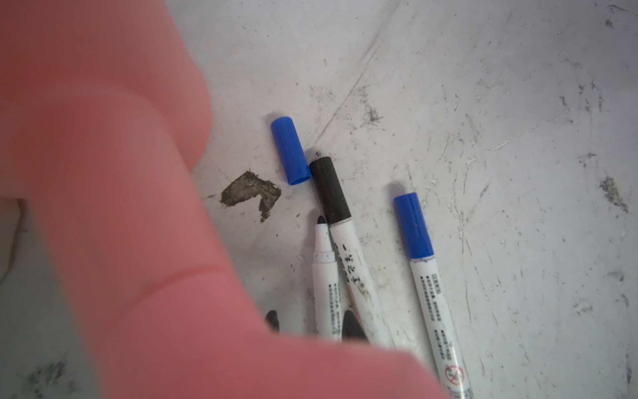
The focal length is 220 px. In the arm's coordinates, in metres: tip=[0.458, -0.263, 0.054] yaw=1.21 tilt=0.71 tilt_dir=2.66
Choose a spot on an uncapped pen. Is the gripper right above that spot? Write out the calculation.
Uncapped pen: at (326, 276)
Going straight down, the gripper lands at: (305, 309)
Gap right in the image ≈ 0.011 m
Gap up in the image ≈ 0.017 m
Image right, in the arm's axes = (cos(yaw), sin(yaw)) = (cos(1.21), sin(1.21)) = (0.353, 0.936)
Image up, in the arm's axes = (-sin(yaw), cos(yaw)) = (-0.936, 0.353)
Move = gap right * image right + gap up * image up = 0.011 * (0.353, 0.936) + 0.017 * (-0.936, 0.353) = (-0.012, 0.016) m
New position = tip + move = (0.458, -0.263) + (-0.012, 0.016) = (0.446, -0.247) m
Distance to move = sqrt((-0.012)^2 + 0.016^2) = 0.02000 m
Lined up (within 0.02 m)? 0.02000 >= 0.02, so no
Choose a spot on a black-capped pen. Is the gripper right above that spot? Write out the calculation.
Black-capped pen: at (348, 255)
Going straight down, the gripper lands at: (305, 309)
Gap right in the image ≈ 0.021 m
Gap up in the image ≈ 0.027 m
Image right, in the arm's axes = (cos(yaw), sin(yaw)) = (cos(1.21), sin(1.21)) = (0.353, 0.936)
Image up, in the arm's axes = (-sin(yaw), cos(yaw)) = (-0.936, 0.353)
Move = gap right * image right + gap up * image up = 0.021 * (0.353, 0.936) + 0.027 * (-0.936, 0.353) = (-0.018, 0.029) m
New position = tip + move = (0.458, -0.263) + (-0.018, 0.029) = (0.440, -0.234) m
Distance to move = sqrt((-0.018)^2 + 0.029^2) = 0.034 m
Lined up (within 0.02 m)? 0.034 >= 0.02, so no
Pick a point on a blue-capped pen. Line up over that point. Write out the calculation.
Blue-capped pen: at (428, 297)
Going straight down, the gripper lands at: (305, 309)
Gap right in the image ≈ 0.065 m
Gap up in the image ≈ 0.006 m
Image right, in the arm's axes = (cos(yaw), sin(yaw)) = (cos(1.21), sin(1.21)) = (0.353, 0.936)
Image up, in the arm's axes = (-sin(yaw), cos(yaw)) = (-0.936, 0.353)
Move = gap right * image right + gap up * image up = 0.065 * (0.353, 0.936) + 0.006 * (-0.936, 0.353) = (0.017, 0.063) m
New position = tip + move = (0.458, -0.263) + (0.017, 0.063) = (0.475, -0.200) m
Distance to move = sqrt(0.017^2 + 0.063^2) = 0.065 m
Lined up to begin with (within 0.02 m)? 0.065 >= 0.02, so no
